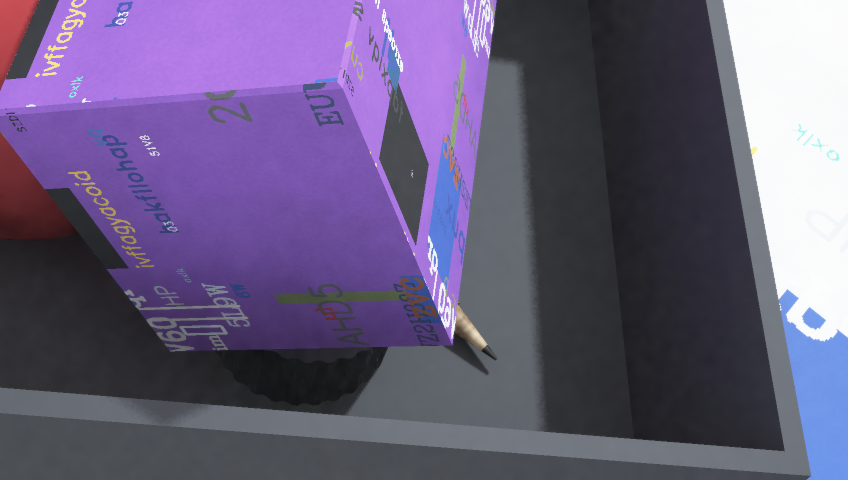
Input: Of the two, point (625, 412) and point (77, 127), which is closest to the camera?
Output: point (77, 127)
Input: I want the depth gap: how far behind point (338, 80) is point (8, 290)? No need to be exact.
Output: 4 inches
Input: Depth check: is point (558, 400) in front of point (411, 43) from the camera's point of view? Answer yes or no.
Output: no
